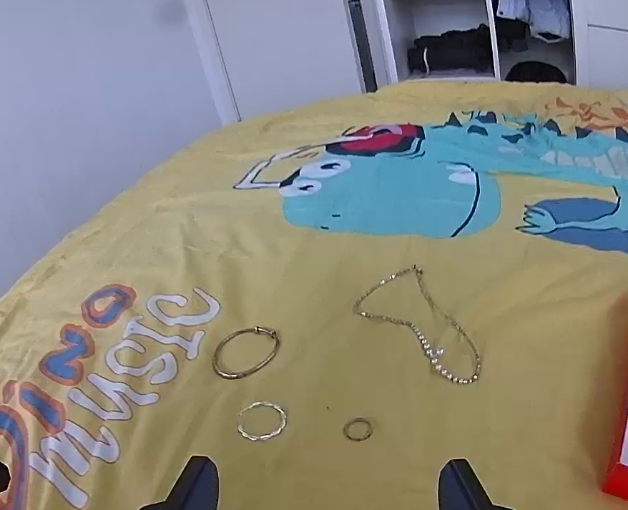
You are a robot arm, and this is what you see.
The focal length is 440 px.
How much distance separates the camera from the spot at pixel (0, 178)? 130.0 cm
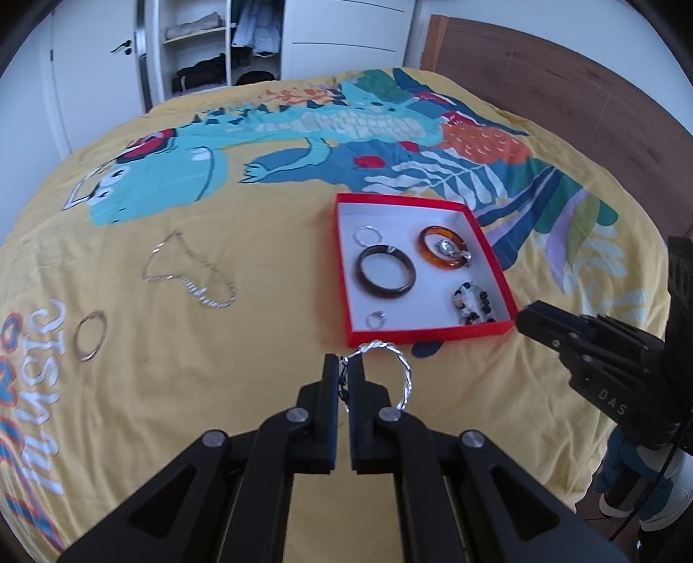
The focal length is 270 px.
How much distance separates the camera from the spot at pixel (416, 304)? 30.7 cm
